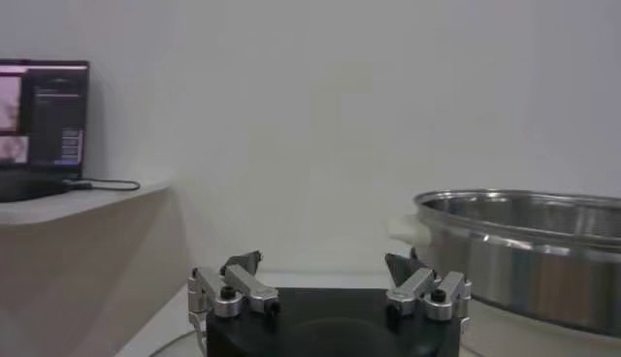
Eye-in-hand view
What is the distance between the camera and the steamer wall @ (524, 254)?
26.0 cm
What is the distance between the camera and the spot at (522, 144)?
65.6 cm
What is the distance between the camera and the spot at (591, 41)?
63.1 cm
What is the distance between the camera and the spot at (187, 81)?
69.3 cm
